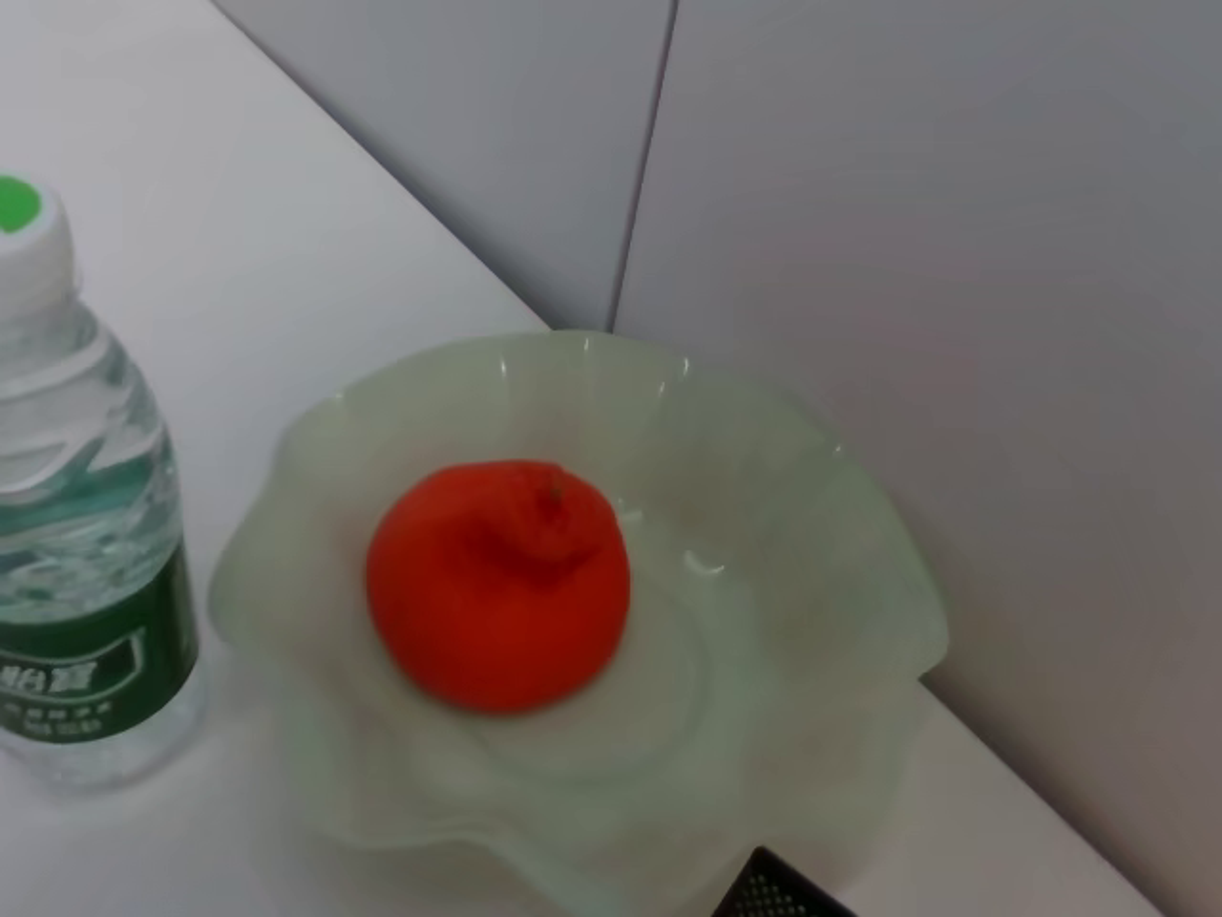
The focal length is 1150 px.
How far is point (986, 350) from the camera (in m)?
0.359
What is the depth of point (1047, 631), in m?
0.380
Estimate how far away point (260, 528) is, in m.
0.343
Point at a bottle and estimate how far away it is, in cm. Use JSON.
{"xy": [77, 554], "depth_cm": 26.5}
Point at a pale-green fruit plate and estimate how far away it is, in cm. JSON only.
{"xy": [802, 575], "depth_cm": 40.0}
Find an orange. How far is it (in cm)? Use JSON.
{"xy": [501, 583], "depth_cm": 34.6}
